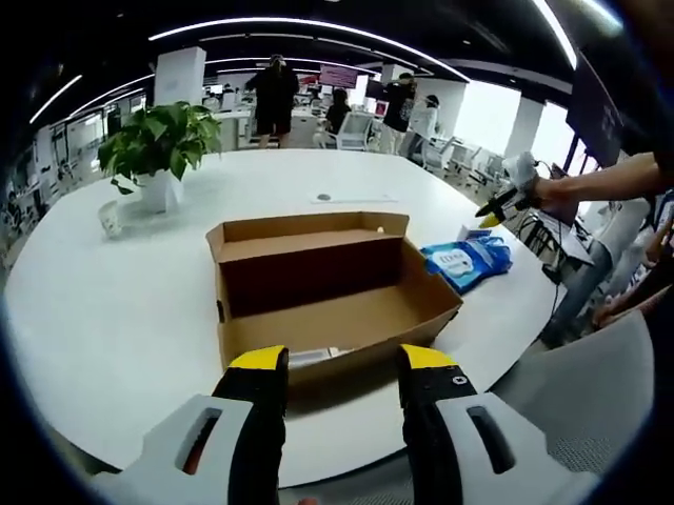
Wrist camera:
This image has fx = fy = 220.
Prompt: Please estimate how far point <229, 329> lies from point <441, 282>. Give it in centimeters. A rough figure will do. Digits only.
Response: 29

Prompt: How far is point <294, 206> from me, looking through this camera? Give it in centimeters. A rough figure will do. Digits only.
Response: 57

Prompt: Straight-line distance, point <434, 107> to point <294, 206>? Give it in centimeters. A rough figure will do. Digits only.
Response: 366

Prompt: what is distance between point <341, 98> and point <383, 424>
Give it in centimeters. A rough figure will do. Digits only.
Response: 306

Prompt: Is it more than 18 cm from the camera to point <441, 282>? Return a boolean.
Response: True

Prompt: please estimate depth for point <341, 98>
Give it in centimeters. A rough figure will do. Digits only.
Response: 236

